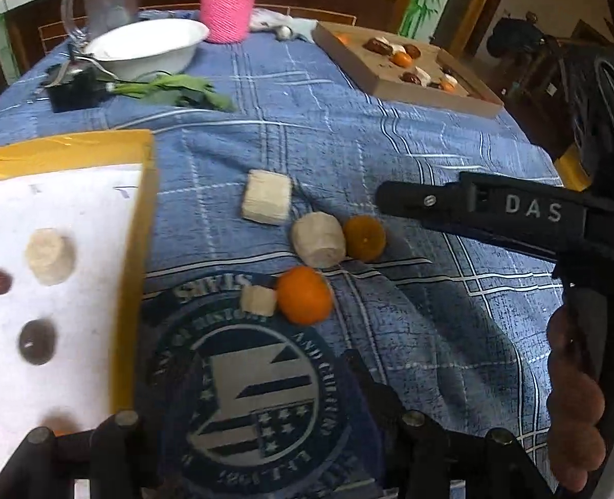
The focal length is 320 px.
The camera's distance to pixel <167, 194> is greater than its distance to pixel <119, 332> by 9.4 centimeters.
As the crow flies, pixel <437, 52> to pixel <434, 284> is 57.7 centimeters.
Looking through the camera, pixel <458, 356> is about 20.3 centimeters away.
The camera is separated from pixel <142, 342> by 16.0 centimeters.
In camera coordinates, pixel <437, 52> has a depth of 53.6 centimeters.
